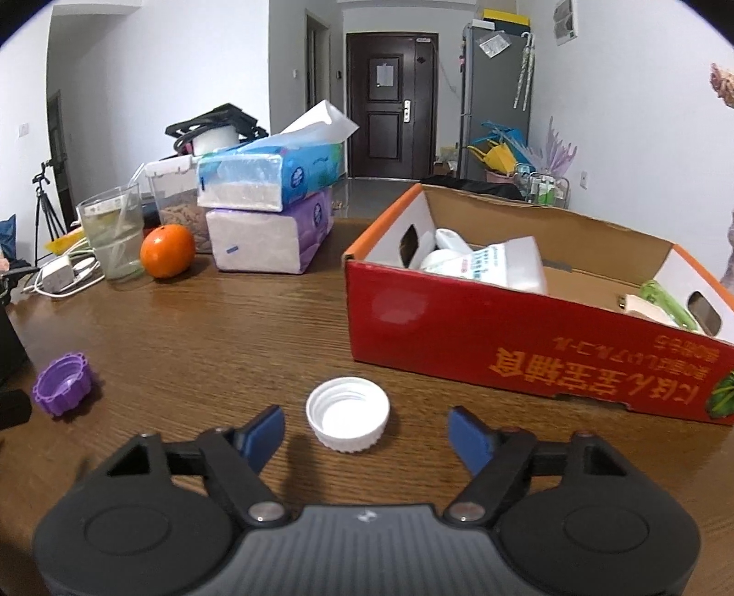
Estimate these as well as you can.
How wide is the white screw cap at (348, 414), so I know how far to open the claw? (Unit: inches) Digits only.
1.7
